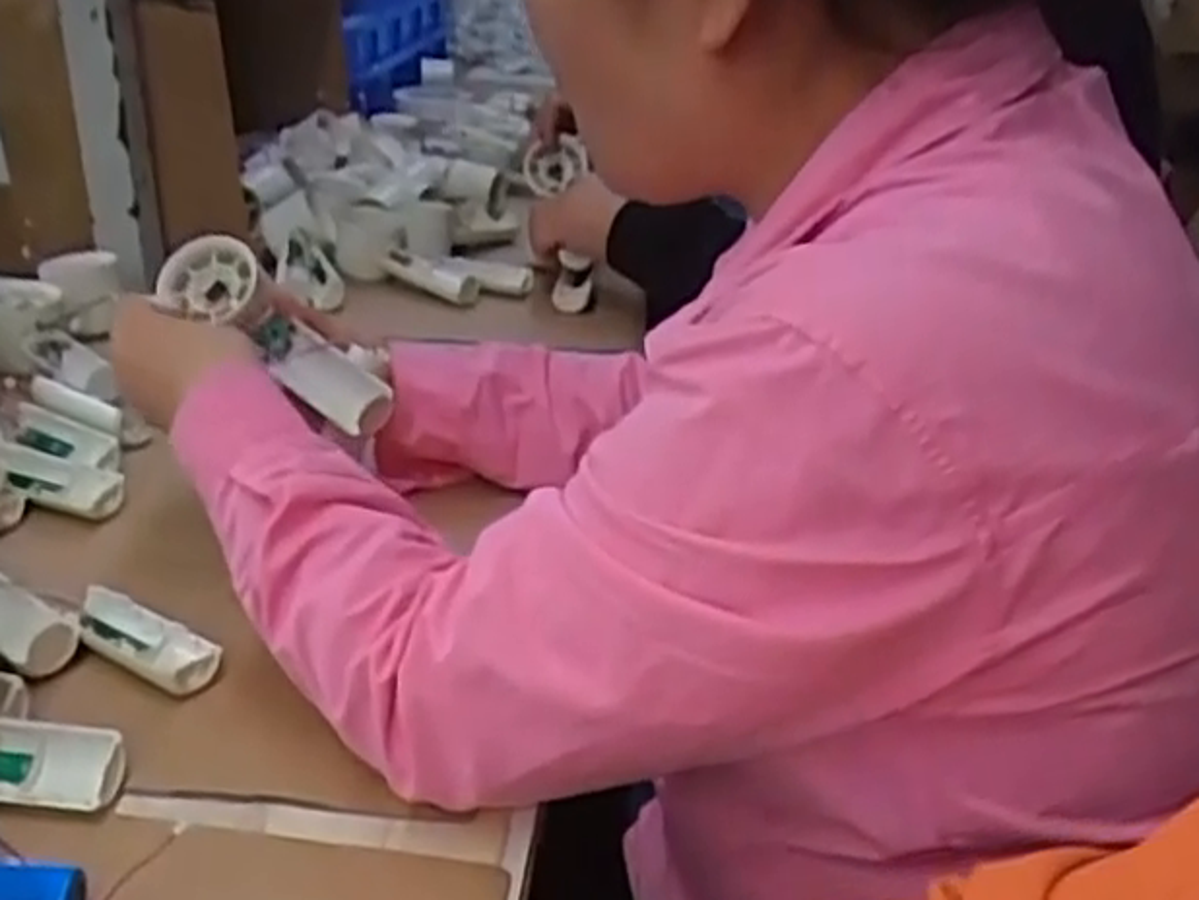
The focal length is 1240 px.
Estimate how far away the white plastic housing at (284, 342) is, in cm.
68.2
